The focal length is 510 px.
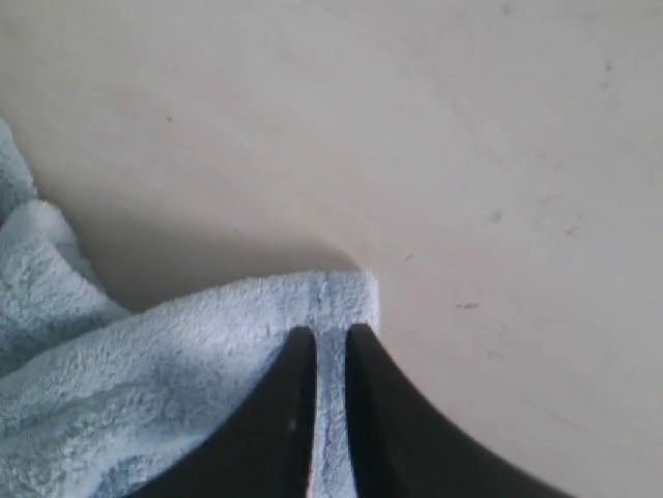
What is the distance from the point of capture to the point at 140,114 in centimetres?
18.5

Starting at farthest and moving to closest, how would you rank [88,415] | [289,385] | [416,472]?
1. [88,415]
2. [289,385]
3. [416,472]

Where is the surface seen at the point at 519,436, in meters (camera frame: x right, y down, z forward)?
(0.069, 0.076, 0.188)

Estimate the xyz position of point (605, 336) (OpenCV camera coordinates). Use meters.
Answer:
(0.098, 0.039, 0.183)

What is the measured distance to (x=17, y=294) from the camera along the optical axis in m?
0.161

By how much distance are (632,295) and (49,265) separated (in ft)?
0.645

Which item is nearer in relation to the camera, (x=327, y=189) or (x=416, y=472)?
(x=416, y=472)

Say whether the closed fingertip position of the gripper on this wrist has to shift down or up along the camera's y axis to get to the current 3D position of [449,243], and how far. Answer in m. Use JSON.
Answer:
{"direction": "up", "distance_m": 0.026}

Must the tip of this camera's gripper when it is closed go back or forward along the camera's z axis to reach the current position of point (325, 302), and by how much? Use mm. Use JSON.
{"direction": "forward", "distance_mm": 52}

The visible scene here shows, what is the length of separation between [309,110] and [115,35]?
73 mm

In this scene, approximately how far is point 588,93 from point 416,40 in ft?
0.198

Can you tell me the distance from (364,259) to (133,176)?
0.090m

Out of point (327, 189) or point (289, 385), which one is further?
point (327, 189)

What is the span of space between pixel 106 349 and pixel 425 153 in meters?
0.120

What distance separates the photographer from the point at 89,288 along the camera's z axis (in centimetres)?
16.9

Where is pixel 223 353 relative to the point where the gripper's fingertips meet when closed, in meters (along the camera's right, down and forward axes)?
(-0.033, 0.008, 0.043)

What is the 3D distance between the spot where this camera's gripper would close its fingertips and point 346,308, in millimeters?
54

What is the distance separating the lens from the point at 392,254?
0.603ft

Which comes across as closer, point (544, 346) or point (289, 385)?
point (289, 385)

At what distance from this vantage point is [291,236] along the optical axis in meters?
0.186

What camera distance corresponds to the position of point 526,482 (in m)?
0.063

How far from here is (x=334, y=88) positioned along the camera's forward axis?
0.586 ft

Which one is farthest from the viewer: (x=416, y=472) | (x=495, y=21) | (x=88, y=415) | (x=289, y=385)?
(x=495, y=21)

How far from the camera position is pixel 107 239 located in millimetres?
192

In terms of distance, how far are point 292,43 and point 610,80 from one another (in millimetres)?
108

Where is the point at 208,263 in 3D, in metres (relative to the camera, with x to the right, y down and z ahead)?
(-0.045, 0.013, 0.190)

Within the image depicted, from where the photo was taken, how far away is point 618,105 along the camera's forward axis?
173 millimetres
